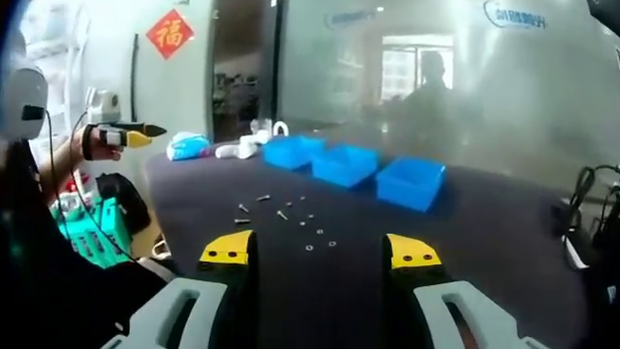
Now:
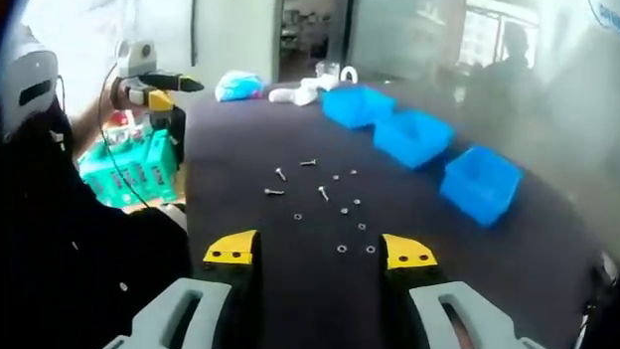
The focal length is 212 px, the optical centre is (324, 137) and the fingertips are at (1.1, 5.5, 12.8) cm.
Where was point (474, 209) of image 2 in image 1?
[409, 201]
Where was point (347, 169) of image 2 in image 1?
[296, 197]
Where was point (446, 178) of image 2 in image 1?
[379, 184]
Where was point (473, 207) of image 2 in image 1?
[408, 199]
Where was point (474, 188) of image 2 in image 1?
[406, 186]
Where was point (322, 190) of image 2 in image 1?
[281, 213]
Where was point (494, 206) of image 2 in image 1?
[426, 194]
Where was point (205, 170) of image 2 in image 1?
[177, 212]
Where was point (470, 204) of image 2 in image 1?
[405, 198]
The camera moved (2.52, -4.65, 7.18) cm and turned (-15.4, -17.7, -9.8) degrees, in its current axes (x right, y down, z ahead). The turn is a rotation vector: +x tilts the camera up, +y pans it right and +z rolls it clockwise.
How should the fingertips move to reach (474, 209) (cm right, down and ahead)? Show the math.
Same point in image 1: (409, 201)
Lens distortion: too large to triangulate
Estimated depth ~ 24.3 cm
Right of the camera ~ 22.3 cm
Down from the camera ~ 10.7 cm
Offset = (right, down, depth) - fingertips = (22.3, 10.7, 24.3) - (1.1, 5.5, 12.8) = (21.2, 5.2, 11.5) cm
Between the fingers? no
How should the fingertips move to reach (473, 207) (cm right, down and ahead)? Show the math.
Same point in image 1: (408, 199)
Lens distortion: too large to triangulate
Estimated depth ~ 24.5 cm
Right of the camera ~ 22.1 cm
Down from the camera ~ 10.4 cm
Offset = (right, down, depth) - fingertips = (22.1, 10.4, 24.5) - (1.1, 5.5, 12.8) = (21.0, 4.9, 11.7) cm
Between the fingers? no
